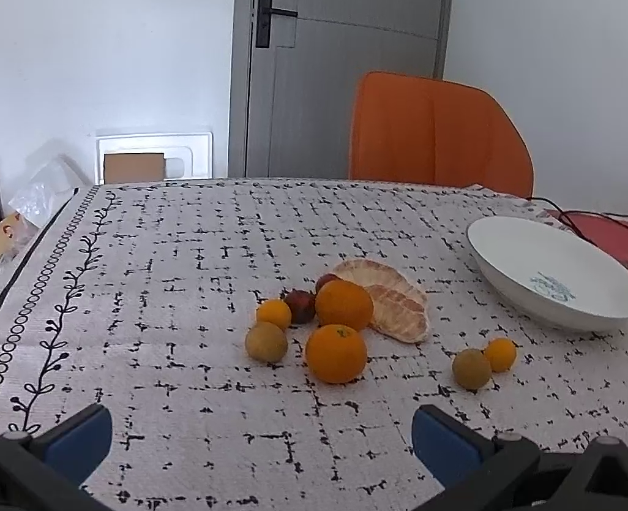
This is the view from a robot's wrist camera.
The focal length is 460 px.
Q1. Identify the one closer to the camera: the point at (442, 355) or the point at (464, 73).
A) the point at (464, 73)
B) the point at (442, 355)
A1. B) the point at (442, 355)

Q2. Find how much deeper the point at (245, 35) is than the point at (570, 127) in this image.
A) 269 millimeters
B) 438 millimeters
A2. B) 438 millimeters

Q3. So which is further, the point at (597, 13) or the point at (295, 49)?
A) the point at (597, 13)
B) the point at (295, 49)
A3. B) the point at (295, 49)

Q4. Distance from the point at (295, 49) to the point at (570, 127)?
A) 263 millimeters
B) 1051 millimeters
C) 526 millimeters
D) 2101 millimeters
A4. B) 1051 millimeters

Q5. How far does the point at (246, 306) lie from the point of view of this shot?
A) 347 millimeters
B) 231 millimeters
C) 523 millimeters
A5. A) 347 millimeters

